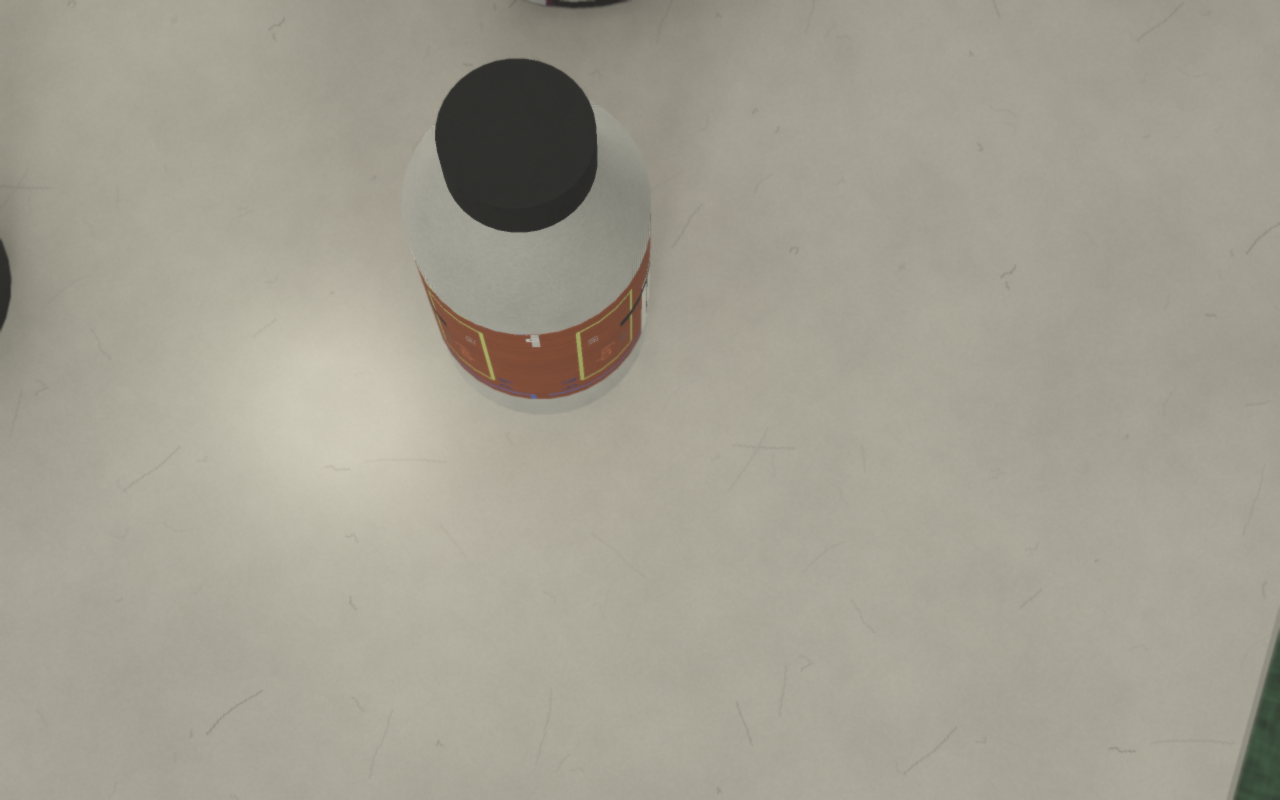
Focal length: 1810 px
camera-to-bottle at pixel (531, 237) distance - 0.348 meters
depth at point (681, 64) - 0.463 meters
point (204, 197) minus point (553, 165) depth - 0.119 meters
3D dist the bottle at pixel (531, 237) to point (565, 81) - 0.031 meters
